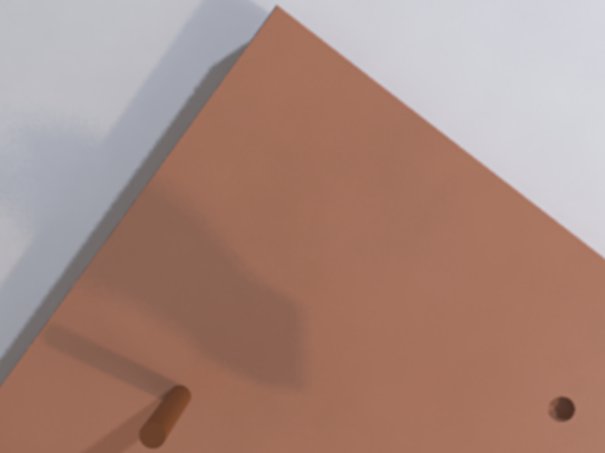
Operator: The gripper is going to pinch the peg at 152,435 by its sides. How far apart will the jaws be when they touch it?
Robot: 0.7 cm
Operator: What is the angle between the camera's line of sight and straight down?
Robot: 4 deg
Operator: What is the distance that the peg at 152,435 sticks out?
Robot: 3.1 cm
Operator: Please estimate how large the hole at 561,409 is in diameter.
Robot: 0.7 cm
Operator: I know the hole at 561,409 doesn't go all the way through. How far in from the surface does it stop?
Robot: 0.4 cm
